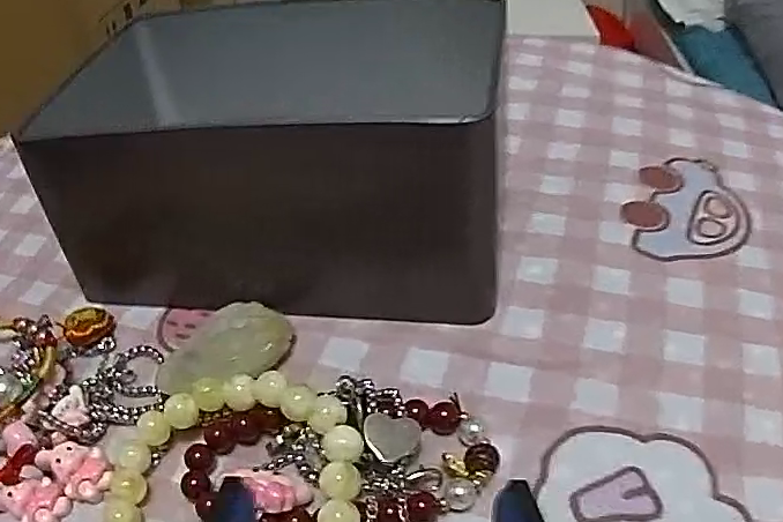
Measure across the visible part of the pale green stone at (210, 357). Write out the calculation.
Real span ≈ 4.2 cm
Opposite edges: (159, 383), (288, 318)
Apparent span = √((288 − 159)² + (383 − 318)²) = 144 px
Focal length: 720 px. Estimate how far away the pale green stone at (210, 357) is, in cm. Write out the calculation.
Distance = focal length × real span ÷ apparent span = 720 × 4.2 ÷ 144 = 21.0 cm
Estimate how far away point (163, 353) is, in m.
0.21
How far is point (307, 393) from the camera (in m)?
0.18
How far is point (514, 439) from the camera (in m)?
0.18
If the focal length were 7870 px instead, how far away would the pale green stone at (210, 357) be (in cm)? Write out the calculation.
Distance = focal length × real span ÷ apparent span = 7870 × 4.2 ÷ 144 = 229.5 cm
